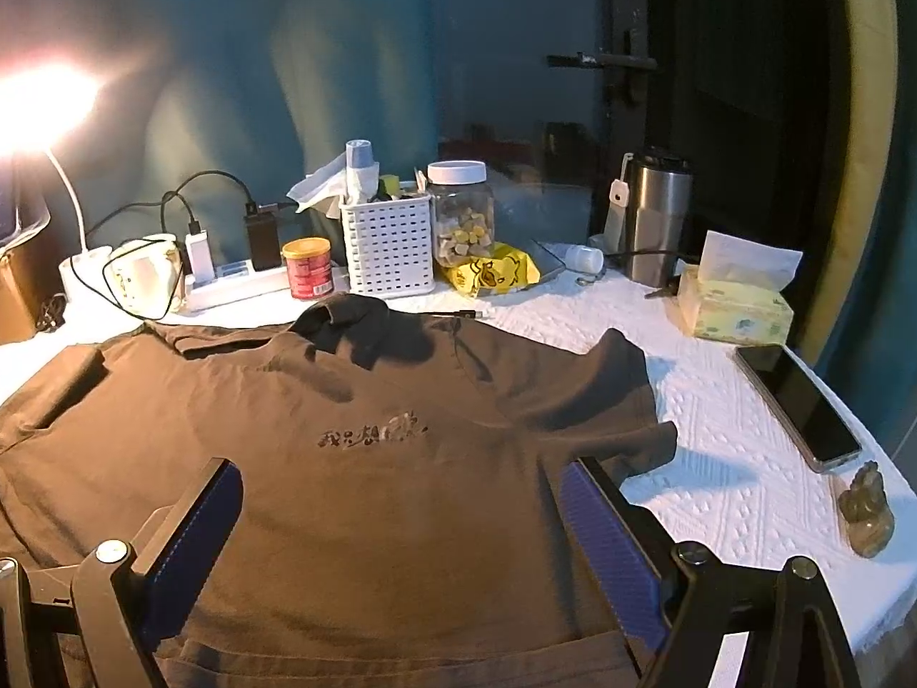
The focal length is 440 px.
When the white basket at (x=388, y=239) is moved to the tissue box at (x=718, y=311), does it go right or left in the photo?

right

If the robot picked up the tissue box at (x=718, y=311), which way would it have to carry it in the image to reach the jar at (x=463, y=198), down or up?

up

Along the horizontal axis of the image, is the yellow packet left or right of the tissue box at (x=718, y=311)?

left

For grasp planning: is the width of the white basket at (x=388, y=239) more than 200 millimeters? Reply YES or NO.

NO

